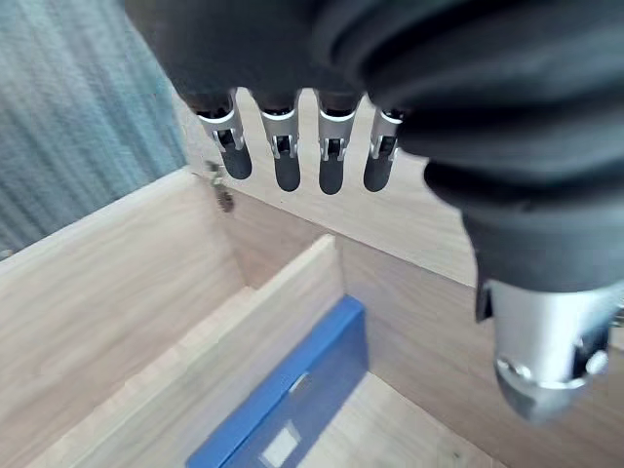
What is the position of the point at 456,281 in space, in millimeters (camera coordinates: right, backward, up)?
(140, -304, -40)

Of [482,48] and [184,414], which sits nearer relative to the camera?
[482,48]

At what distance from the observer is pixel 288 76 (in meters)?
0.066

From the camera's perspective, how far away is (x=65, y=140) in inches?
19.93

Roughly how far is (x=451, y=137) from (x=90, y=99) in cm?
66.7

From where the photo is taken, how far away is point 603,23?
3.3 cm

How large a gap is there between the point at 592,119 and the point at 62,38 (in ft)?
2.234

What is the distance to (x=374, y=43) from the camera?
4.8 cm

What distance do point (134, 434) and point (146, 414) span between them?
0.019 meters

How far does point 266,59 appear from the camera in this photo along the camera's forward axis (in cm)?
6.2

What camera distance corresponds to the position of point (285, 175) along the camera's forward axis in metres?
0.176

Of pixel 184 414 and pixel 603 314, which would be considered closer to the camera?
pixel 603 314

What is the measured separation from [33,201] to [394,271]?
60.9 cm

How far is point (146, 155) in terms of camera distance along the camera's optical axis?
23.70 inches

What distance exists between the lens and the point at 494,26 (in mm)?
37

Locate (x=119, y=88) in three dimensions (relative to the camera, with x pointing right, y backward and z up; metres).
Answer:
(-0.366, -0.534, 0.279)

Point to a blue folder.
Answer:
[292,401]

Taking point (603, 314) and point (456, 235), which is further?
point (456, 235)
